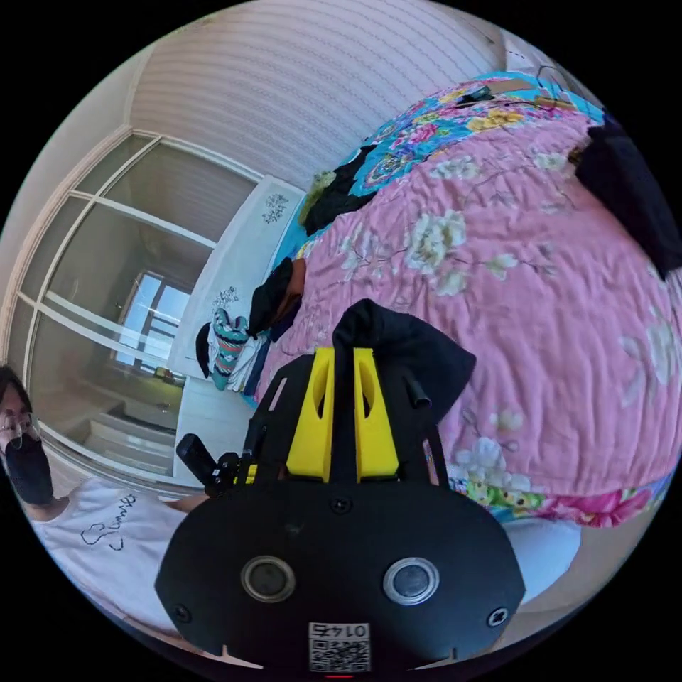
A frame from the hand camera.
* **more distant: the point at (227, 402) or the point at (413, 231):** The point at (227, 402).
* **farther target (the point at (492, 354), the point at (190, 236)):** The point at (190, 236).
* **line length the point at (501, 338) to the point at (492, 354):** 27 mm.
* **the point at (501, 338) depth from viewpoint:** 235 mm.
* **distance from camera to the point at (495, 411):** 217 mm.
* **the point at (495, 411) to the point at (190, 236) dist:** 1985 mm.
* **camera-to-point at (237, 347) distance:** 886 mm.
